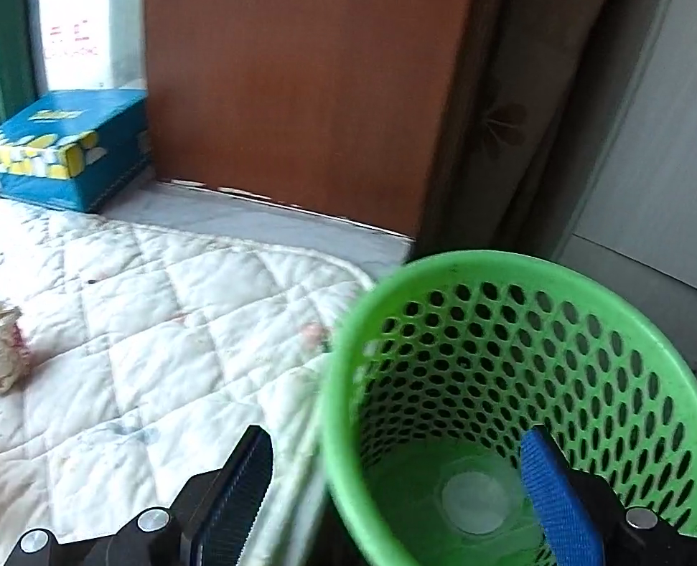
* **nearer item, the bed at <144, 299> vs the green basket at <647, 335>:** the green basket
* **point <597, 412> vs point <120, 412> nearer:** point <120, 412>
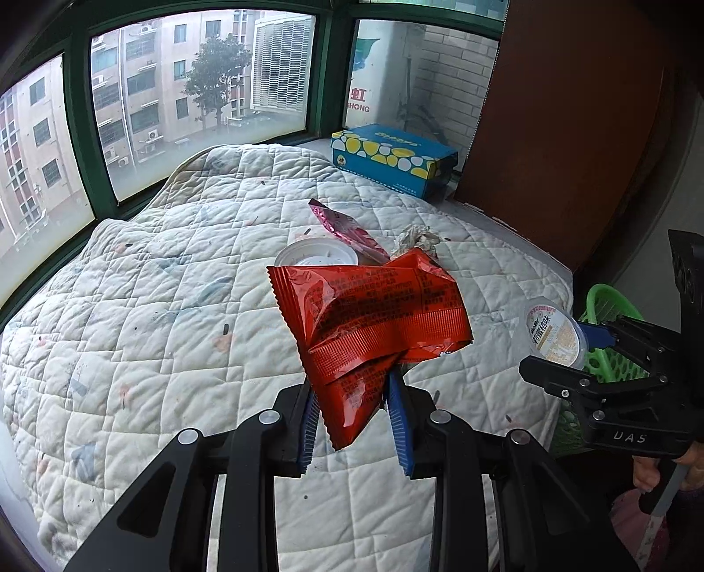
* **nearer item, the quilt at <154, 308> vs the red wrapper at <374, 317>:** the red wrapper
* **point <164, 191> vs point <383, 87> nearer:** point <164, 191>
